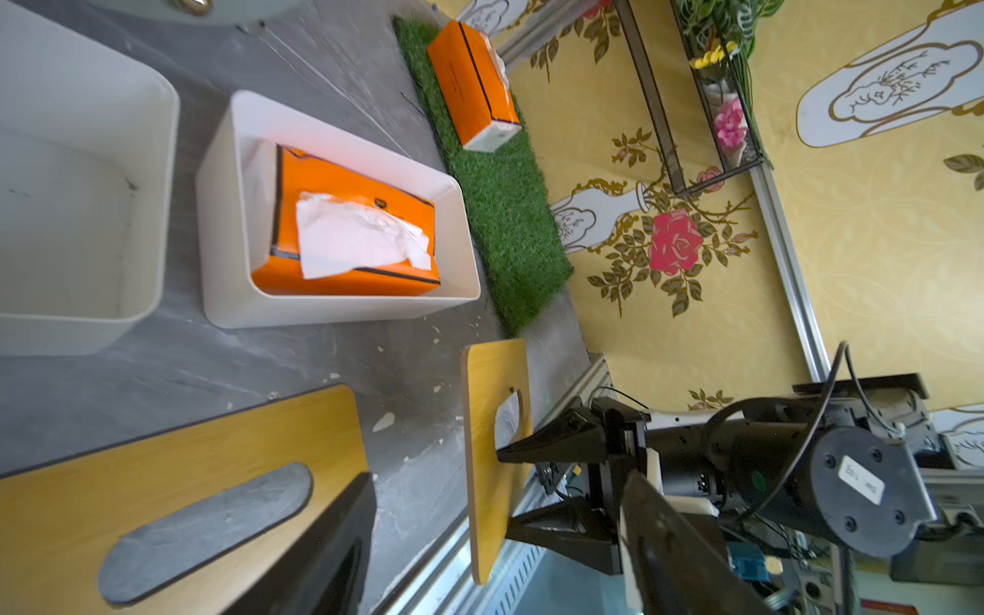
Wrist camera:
forward distance from fingertips along the tool axis to the white box seen at x=87, y=105: 154 mm.
the white box seen at x=87, y=105 left-right relation to gripper: Left.
gripper-frame up/down to the white box seen at x=87, y=105: 91 mm up.
